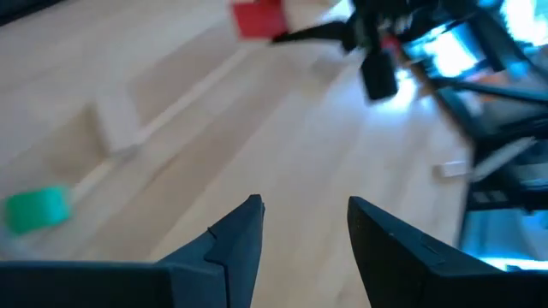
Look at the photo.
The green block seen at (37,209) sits twenty-three centimetres from the gripper's fingertips.
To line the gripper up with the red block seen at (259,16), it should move three centimetres left and nine centimetres up.
